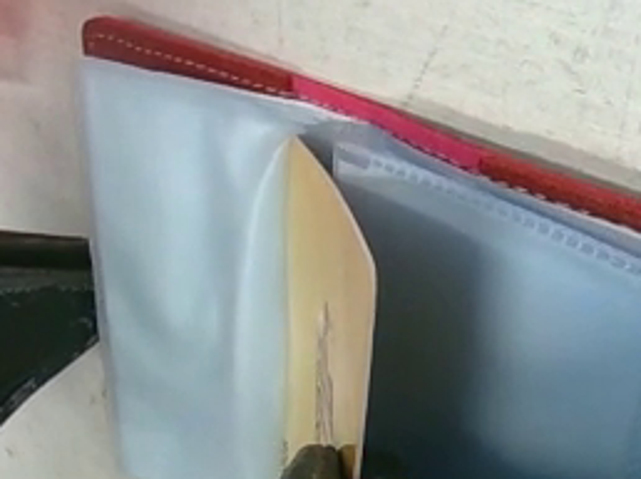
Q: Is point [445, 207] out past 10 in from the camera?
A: nope
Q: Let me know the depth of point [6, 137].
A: 9.9 in
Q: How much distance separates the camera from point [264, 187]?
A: 6.3 in
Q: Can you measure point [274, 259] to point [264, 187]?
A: 0.5 in
